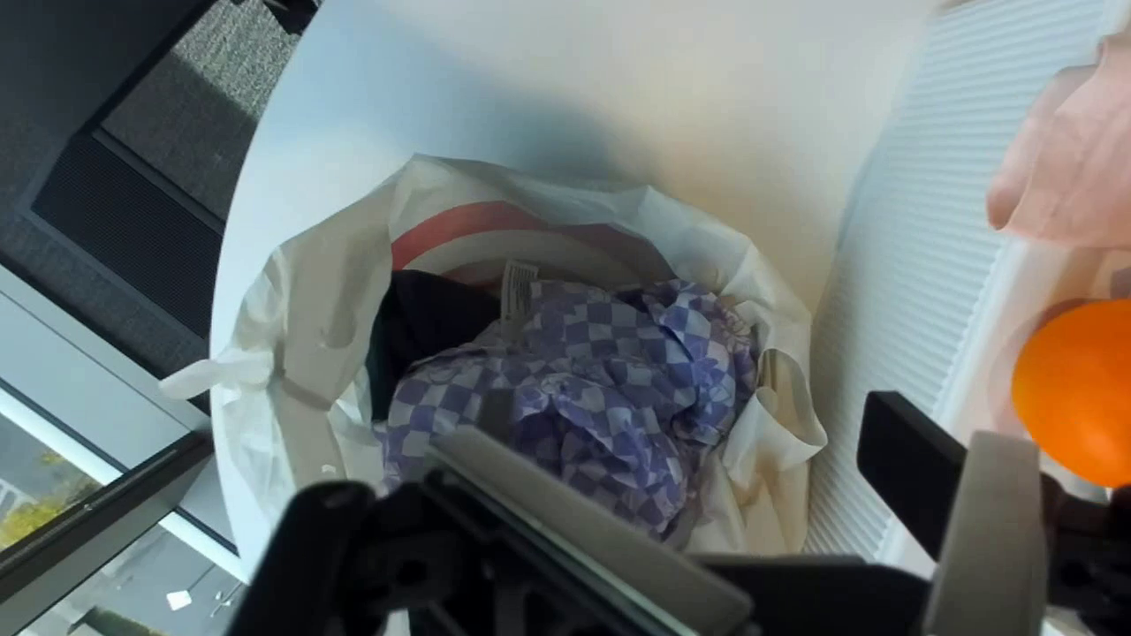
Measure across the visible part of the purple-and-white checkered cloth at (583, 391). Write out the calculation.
Physical size ≈ 19.0 cm
Edge pixels: (418, 362), (734, 419)
Apparent size = √((734 − 418)² + (419 − 362)²) = 321 px
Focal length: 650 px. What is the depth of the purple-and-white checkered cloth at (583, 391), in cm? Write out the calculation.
Depth = focal length × physical size ÷ apparent size = 650 × 19.0 ÷ 321 = 38.5 cm
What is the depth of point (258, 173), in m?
0.450
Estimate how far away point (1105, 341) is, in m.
0.248
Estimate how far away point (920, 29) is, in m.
0.405
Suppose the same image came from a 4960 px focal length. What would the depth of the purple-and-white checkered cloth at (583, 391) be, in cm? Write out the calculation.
Depth = focal length × physical size ÷ apparent size = 4960 × 19.0 ÷ 321 = 293.6 cm
